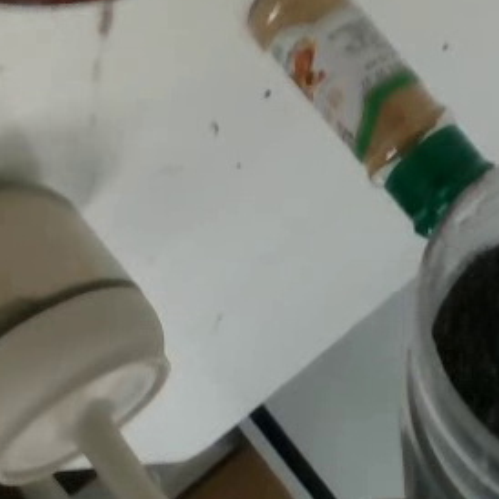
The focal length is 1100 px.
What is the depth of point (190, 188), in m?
0.48
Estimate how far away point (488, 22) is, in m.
0.55
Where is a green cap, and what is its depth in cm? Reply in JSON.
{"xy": [443, 166], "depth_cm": 37.0}
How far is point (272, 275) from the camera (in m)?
0.65
